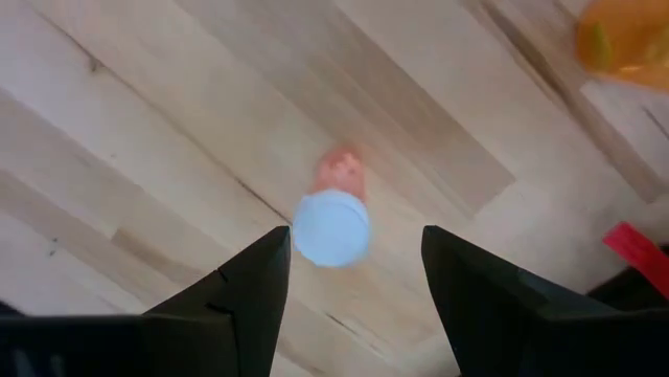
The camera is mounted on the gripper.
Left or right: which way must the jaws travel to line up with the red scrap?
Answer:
Pretty sure it's right.
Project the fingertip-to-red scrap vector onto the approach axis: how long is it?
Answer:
49 mm.
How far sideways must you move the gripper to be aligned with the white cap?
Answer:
10 mm left to line up with the white cap.
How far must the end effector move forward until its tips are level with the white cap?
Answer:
About 11 mm, forward only.
